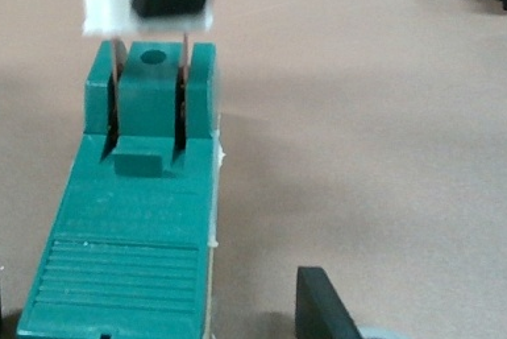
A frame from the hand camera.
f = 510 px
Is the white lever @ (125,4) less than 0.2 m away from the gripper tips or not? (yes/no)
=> Yes
